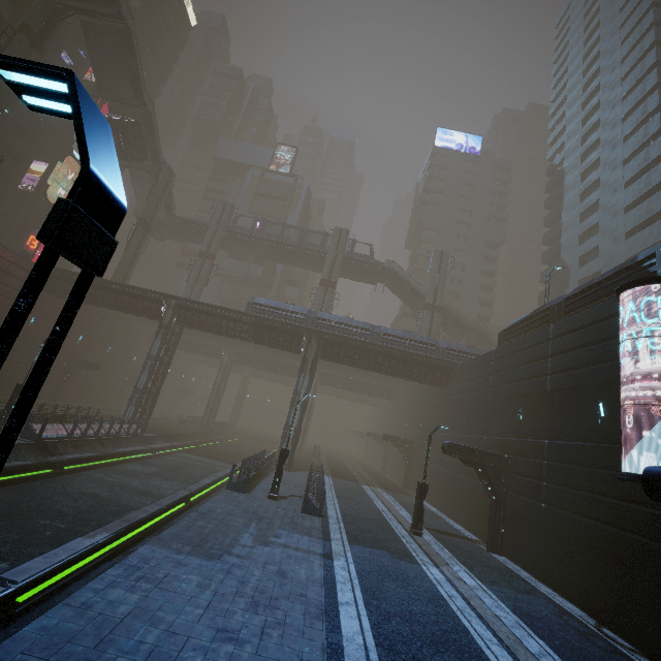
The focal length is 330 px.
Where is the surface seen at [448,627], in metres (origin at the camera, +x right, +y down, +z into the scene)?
(3.05, 7.66, 8.53)

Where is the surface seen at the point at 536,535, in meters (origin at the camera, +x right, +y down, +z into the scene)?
(9.50, 9.45, 15.23)

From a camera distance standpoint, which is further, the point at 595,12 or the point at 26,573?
the point at 595,12

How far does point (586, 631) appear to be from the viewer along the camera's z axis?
33.9ft

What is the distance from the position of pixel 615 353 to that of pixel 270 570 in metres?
14.7

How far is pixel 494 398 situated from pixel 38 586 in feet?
73.1

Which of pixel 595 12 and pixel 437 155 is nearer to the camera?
pixel 595 12

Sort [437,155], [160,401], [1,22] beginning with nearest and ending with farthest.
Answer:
[1,22] → [160,401] → [437,155]

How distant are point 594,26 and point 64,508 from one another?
250ft

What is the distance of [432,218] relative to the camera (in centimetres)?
6369

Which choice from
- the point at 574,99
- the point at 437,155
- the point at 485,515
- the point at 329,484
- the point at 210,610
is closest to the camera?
the point at 210,610

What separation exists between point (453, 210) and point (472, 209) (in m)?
3.75

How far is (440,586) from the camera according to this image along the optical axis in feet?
36.4

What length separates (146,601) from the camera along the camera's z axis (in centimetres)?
664

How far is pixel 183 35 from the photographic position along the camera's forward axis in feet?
191

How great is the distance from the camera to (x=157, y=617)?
6.28 metres

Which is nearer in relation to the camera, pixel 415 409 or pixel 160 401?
pixel 415 409

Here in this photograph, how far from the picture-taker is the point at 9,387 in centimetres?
3073

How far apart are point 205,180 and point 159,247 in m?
20.9

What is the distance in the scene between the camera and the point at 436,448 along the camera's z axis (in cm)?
2944

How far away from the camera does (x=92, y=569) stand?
29.9 ft

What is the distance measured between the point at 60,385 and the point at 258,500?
105 ft

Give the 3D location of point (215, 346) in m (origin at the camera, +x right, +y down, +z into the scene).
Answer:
(-17.27, 2.40, 49.56)
